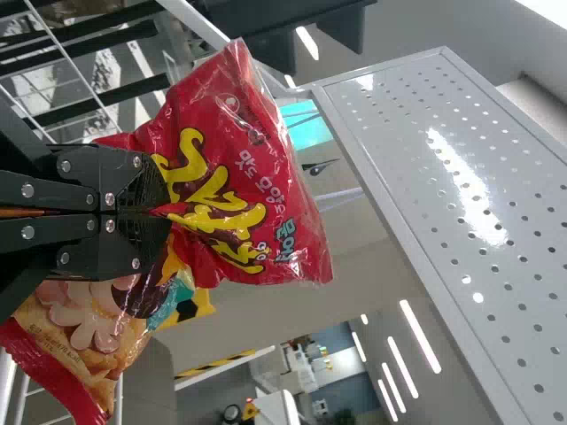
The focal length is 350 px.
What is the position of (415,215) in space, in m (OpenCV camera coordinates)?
(0.113, 0.005, 0.308)

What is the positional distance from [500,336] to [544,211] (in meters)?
0.125

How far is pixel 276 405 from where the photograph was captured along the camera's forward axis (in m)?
3.444

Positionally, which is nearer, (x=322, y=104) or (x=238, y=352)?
(x=322, y=104)

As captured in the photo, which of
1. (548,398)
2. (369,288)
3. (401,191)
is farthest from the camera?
(369,288)

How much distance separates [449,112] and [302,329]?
174.8cm

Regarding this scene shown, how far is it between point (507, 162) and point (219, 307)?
1323 millimetres

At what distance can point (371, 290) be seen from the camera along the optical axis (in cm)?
180.1

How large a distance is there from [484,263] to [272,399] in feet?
12.312

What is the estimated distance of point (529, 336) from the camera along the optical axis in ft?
0.780

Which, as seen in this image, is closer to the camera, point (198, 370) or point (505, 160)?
point (505, 160)

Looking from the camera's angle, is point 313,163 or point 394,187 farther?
point 313,163

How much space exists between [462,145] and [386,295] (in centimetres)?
167.7

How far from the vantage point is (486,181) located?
320 millimetres

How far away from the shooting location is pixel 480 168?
12.96 inches

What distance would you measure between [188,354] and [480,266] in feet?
5.803

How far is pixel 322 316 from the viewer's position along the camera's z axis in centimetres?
187.2

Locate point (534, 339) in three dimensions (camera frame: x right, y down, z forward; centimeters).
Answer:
(16.9, 8.9, 23.6)

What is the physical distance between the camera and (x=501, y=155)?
0.335m

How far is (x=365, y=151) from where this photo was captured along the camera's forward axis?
362 millimetres

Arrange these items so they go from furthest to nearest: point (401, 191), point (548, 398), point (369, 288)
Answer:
point (369, 288) > point (401, 191) > point (548, 398)

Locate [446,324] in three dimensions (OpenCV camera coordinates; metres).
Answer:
(0.114, 0.082, 0.250)

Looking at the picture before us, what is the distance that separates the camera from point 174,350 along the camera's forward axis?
5.492ft
